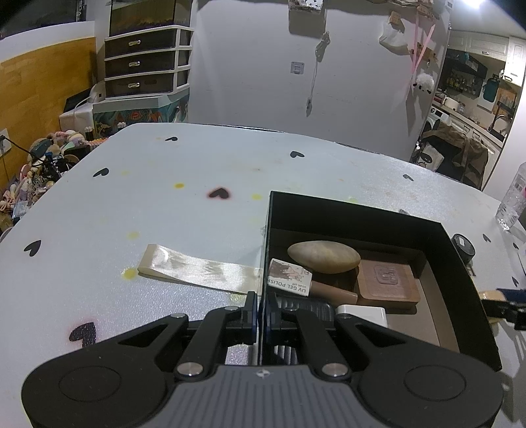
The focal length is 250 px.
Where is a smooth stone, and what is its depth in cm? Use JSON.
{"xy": [322, 256], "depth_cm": 20.8}
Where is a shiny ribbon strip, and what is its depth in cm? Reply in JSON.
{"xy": [159, 262], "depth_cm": 22.2}
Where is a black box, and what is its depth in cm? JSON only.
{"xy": [296, 217], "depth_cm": 23.2}
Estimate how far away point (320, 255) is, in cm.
20.9
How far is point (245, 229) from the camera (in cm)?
27.7
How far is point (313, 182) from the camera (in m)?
0.373
